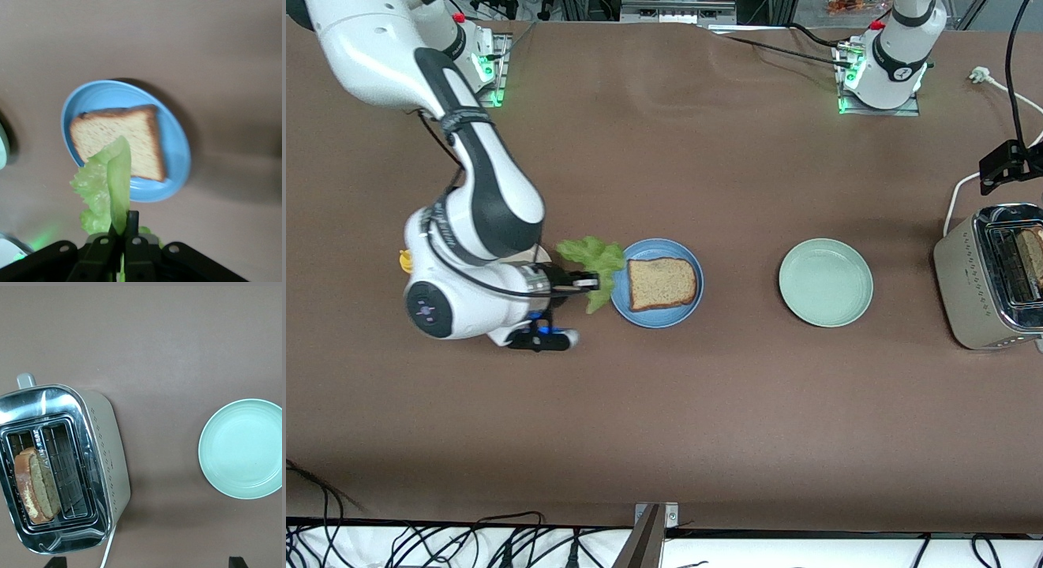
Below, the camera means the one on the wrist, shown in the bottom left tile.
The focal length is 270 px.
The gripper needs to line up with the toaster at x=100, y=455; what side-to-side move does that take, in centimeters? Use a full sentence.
Taken left-right from the claw, the toaster at x=100, y=455 is located 8.5 centimeters to the left.
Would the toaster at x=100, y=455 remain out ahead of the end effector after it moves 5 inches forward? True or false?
true
